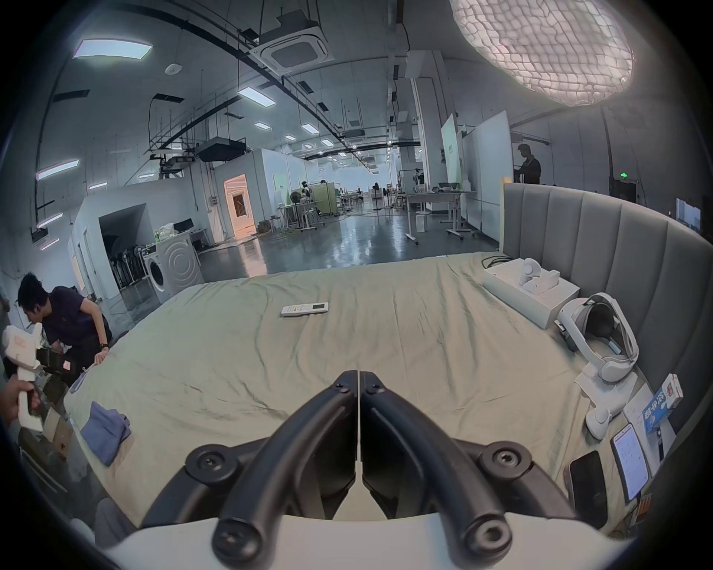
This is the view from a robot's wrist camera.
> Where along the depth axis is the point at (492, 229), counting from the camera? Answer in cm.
270.9cm.
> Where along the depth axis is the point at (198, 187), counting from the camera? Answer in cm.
549.5cm.
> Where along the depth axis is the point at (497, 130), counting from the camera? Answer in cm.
182.9cm.
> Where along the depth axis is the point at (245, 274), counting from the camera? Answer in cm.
311.4cm.
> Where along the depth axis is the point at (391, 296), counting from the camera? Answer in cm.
69.4cm.
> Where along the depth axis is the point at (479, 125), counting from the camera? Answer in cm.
227.2cm.
